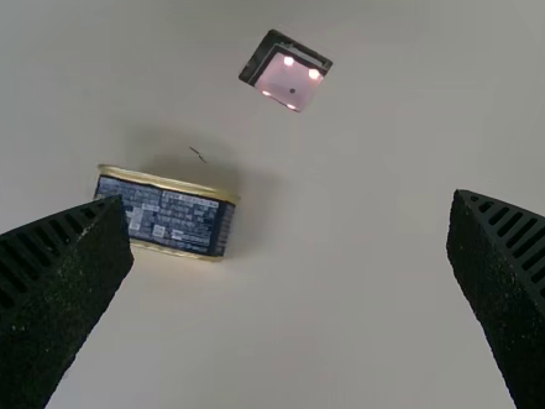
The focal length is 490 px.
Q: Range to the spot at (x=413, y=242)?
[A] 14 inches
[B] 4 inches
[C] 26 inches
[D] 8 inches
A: [A]
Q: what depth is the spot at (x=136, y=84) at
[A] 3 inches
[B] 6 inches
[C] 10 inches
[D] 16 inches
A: [D]
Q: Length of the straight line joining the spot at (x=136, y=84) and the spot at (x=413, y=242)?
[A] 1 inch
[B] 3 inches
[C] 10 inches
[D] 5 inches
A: [C]
